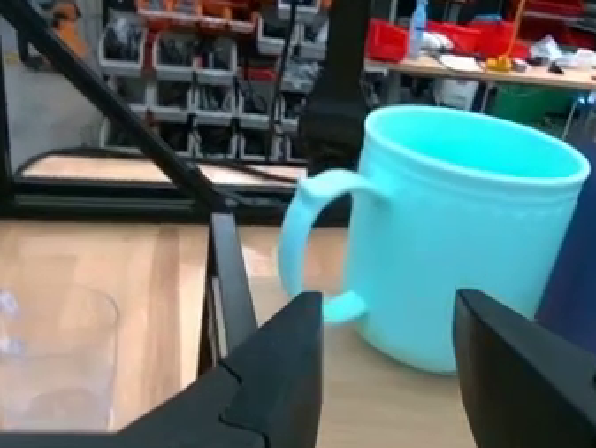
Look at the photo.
[request] Seen from the reverse side of a transparent slide of this photo, which side of the handle is the cyan handled mug on: left or right?
[reply] left
[request] If a zoomed-in crop is centered on the cyan handled mug and I want it on the handle instead, which way do I slide the crop, left or right?
[reply] left
